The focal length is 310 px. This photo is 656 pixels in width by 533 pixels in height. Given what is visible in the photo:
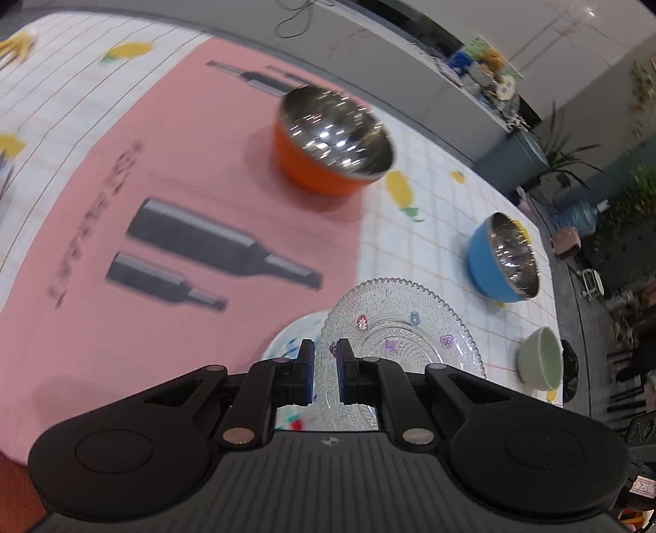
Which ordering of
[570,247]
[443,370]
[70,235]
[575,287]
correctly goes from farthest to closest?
1. [575,287]
2. [570,247]
3. [70,235]
4. [443,370]

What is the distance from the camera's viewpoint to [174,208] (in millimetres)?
240

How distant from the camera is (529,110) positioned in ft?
4.694

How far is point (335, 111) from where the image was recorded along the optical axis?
30.5 centimetres

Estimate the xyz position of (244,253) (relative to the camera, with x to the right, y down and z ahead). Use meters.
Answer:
(-0.073, -0.019, 0.257)

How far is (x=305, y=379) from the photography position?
100 mm

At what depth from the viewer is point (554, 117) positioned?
4.440ft

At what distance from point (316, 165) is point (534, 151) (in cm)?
153.9

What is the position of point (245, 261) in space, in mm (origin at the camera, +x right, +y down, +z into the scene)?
(-71, -11, 255)

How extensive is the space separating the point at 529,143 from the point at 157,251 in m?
1.693

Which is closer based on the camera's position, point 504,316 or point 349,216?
point 349,216

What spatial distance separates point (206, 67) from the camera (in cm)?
32.5

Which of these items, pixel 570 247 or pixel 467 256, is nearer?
pixel 467 256

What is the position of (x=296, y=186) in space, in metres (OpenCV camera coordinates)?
(-0.035, -0.093, 0.313)

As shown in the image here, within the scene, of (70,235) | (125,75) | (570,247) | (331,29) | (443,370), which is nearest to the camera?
(443,370)

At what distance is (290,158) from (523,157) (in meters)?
1.550

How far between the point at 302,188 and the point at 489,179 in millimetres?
1572

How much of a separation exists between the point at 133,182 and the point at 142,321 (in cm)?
12.8

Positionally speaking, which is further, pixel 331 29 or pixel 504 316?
pixel 331 29

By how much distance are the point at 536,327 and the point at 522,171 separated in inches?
50.16

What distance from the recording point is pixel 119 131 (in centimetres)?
23.4

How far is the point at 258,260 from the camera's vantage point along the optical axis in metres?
0.260

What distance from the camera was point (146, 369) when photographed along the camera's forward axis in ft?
0.600
